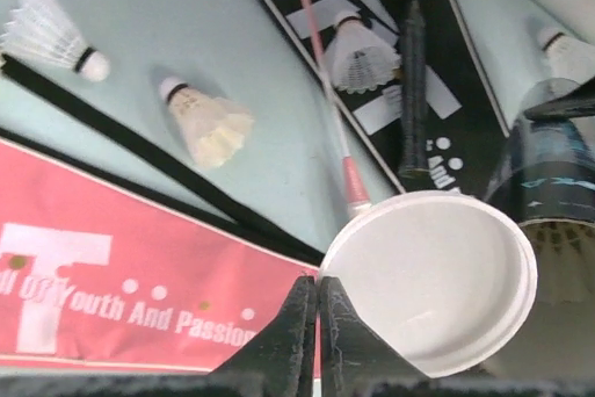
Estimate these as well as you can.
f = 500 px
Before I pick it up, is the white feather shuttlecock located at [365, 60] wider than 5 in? No.
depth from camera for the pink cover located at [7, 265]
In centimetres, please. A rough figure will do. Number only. 39
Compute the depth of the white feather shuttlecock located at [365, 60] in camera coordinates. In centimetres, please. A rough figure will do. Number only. 50
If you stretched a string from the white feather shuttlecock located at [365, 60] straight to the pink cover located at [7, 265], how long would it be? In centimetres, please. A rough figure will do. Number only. 37
